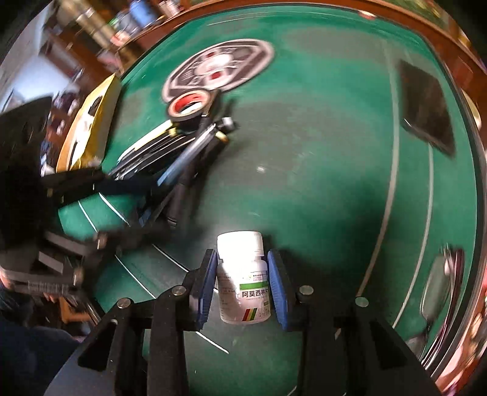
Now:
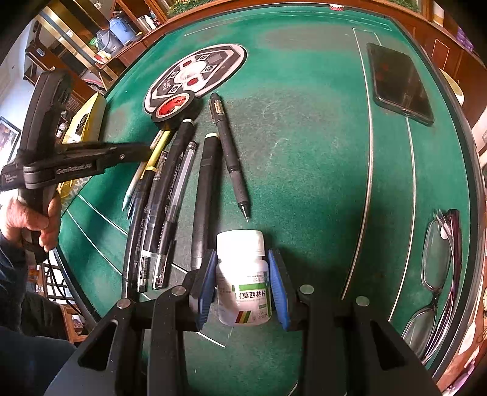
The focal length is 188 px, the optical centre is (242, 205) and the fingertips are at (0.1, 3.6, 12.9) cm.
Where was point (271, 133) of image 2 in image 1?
[295, 143]
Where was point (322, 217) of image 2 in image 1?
[337, 233]
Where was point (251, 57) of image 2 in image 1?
[278, 57]
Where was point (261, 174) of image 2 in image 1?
[280, 184]
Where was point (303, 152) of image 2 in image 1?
[324, 167]
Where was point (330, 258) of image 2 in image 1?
[340, 274]
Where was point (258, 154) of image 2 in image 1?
[279, 164]
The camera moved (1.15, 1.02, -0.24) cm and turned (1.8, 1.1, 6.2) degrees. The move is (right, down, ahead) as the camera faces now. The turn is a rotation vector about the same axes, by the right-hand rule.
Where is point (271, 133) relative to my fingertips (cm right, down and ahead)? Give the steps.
In image 1: (295, 143)
Lens distortion: too large to triangulate
Depth ~ 15.9 cm
Right of the camera ~ 2.7 cm
Down from the camera ~ -6.5 cm
Offset = (right, down, depth) - fingertips = (2.7, -6.5, 15.9) - (0.1, 3.6, 12.9) = (2.6, -10.1, 3.0) cm
Between the fingers? no
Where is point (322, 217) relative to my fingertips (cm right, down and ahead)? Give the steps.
In image 1: (337, 233)
Lens distortion: too large to triangulate
Depth ~ 12.5 cm
Right of the camera ~ 5.7 cm
Down from the camera ~ 0.8 cm
Offset = (right, down, depth) - fingertips = (5.7, 0.8, 12.5) - (0.1, 3.6, 12.9) = (5.6, -2.8, -0.4) cm
Between the fingers? no
